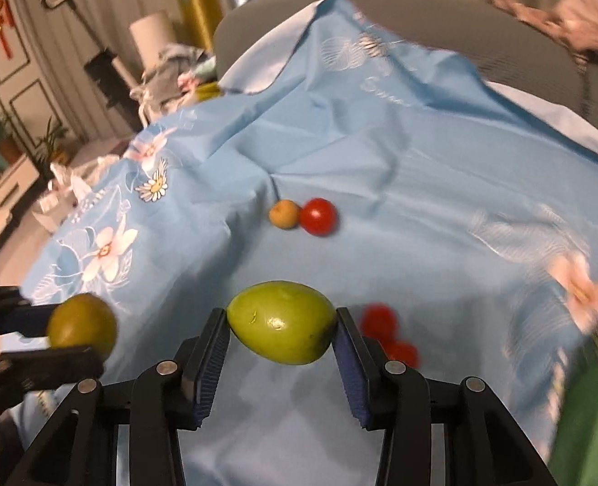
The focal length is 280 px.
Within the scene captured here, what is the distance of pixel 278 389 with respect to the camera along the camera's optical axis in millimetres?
170

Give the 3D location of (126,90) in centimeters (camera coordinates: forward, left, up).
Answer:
(96.8, 77.8, 70.4)

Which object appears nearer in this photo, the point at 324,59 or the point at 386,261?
the point at 386,261

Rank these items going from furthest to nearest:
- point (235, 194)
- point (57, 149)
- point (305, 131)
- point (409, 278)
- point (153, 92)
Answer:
point (57, 149) → point (153, 92) → point (305, 131) → point (235, 194) → point (409, 278)

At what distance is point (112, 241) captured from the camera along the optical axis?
0.282 metres

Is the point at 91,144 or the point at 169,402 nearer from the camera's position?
the point at 169,402

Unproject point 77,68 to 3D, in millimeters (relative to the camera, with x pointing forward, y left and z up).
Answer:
(1110, 1408, 1144)

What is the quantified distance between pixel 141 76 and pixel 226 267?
4.576 ft

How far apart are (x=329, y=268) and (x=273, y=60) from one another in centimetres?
44.2

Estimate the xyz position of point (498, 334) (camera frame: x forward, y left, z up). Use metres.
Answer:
(0.164, -0.151, -0.068)

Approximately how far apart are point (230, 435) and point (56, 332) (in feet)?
0.415

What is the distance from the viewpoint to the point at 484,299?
183 millimetres

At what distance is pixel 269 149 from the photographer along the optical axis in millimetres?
338

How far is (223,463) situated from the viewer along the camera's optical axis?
136mm

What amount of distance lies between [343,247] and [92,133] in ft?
7.478

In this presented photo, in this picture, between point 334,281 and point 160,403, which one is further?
point 334,281

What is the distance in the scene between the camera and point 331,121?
0.344 meters

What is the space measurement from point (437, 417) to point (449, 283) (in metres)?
0.155

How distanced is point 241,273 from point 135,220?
0.528ft

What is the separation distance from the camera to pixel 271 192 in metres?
0.260

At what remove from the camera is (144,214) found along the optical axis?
29.4 cm

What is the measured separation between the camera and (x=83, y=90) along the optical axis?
126.5 centimetres

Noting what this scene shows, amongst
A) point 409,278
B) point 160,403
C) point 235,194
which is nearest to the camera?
point 160,403
